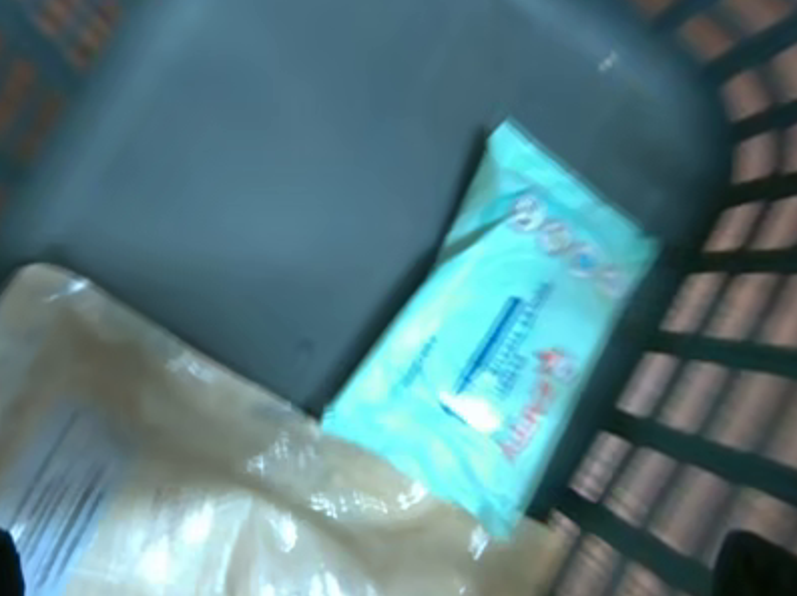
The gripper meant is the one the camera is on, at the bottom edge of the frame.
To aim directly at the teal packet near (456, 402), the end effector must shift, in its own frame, down.
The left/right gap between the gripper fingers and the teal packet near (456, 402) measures 3.6 cm right.
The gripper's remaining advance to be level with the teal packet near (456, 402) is 13.3 cm.
